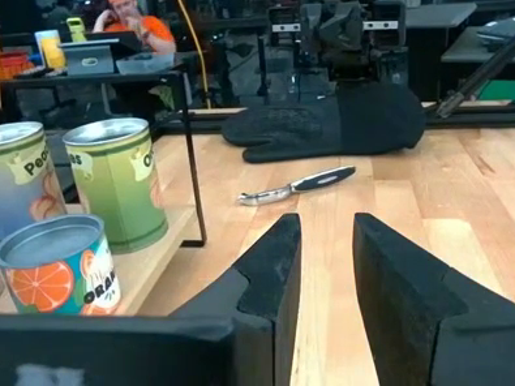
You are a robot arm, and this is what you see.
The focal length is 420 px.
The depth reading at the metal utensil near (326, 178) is fifty-five centimetres.
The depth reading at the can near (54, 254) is twenty-six centimetres.
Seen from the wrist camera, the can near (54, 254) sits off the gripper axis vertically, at nine centimetres down.
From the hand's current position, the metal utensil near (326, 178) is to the right.
